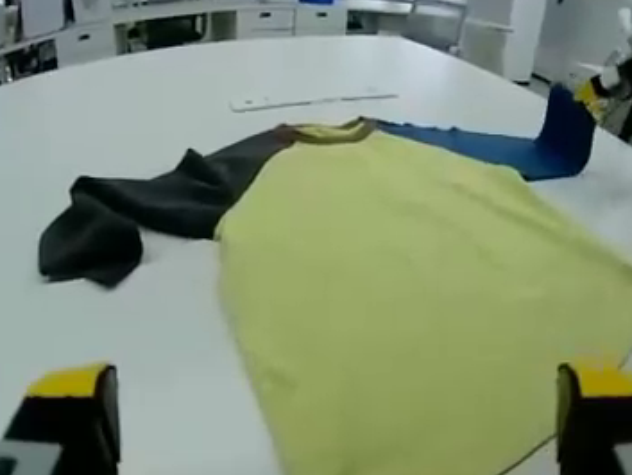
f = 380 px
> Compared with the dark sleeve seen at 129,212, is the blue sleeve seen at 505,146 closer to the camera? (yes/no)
No.
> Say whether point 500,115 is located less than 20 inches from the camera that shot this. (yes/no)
No.
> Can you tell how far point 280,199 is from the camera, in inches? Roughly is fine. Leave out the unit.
14
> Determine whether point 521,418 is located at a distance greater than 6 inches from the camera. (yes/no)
Yes.
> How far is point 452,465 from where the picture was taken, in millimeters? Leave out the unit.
169
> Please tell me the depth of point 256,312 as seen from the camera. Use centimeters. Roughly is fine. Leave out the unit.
25
